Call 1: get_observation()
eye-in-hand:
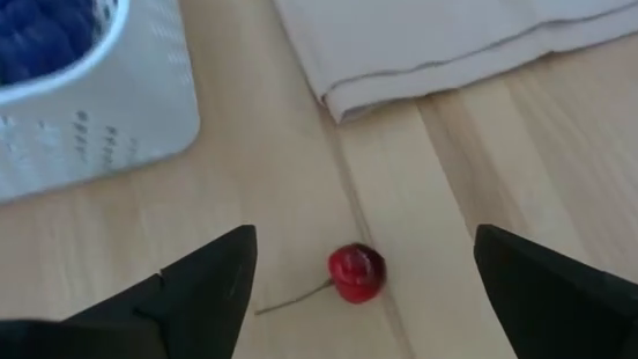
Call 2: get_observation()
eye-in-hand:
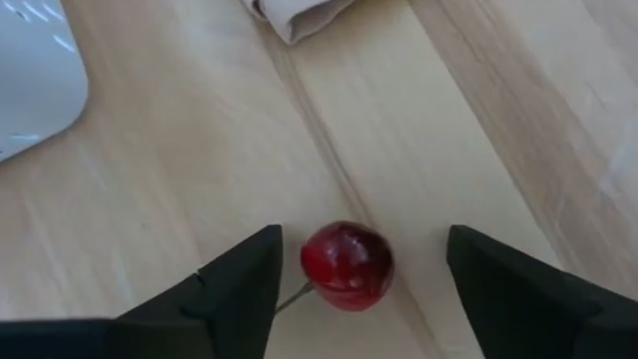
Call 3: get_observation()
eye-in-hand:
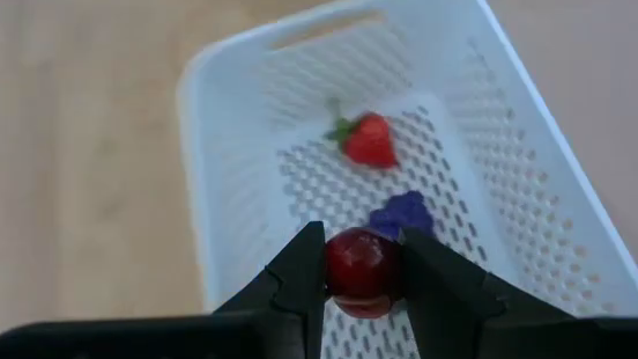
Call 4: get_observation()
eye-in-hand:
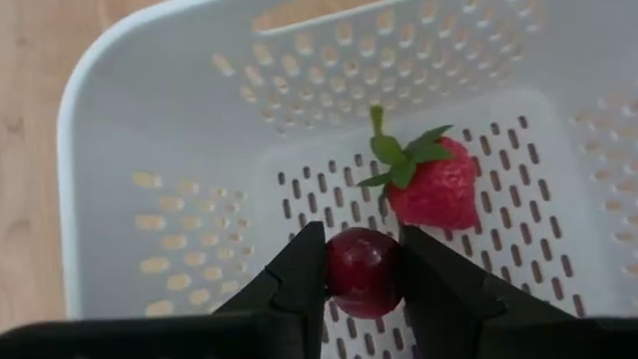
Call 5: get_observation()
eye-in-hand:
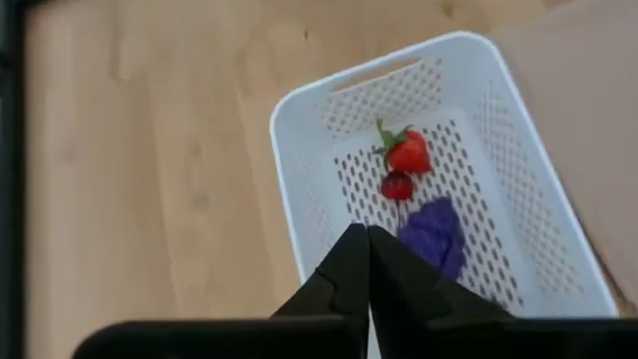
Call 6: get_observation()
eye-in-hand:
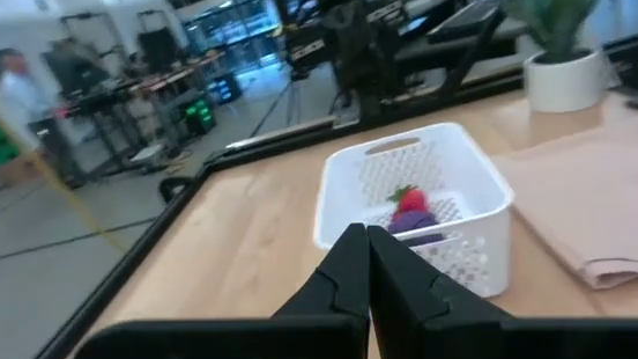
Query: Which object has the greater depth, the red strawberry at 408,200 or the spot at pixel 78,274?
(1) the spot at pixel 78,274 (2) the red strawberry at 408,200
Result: (1) the spot at pixel 78,274
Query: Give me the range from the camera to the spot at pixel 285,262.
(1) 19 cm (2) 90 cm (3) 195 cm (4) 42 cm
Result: (4) 42 cm
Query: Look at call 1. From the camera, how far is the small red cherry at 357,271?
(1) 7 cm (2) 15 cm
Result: (2) 15 cm
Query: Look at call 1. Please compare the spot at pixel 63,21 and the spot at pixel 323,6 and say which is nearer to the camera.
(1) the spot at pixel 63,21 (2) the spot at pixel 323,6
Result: (1) the spot at pixel 63,21
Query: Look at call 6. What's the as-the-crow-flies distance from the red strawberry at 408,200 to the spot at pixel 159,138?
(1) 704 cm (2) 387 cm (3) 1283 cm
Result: (2) 387 cm
